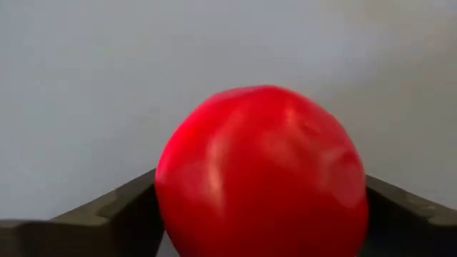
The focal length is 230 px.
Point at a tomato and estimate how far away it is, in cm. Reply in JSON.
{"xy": [260, 171], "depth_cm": 6.7}
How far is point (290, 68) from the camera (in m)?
0.152
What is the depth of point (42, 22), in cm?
14.4
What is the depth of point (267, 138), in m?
0.070
